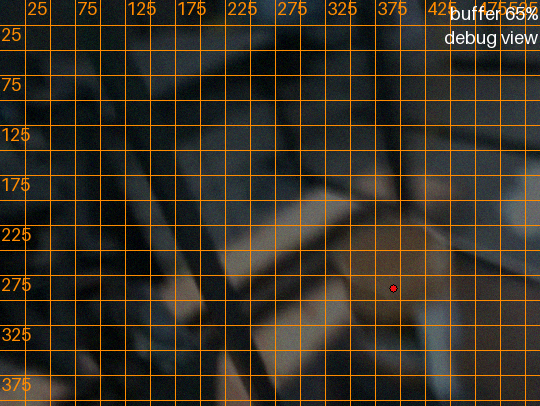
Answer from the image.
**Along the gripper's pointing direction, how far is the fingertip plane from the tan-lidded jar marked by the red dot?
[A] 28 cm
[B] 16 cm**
[B]

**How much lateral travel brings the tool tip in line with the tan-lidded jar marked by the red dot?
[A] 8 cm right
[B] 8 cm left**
[A]

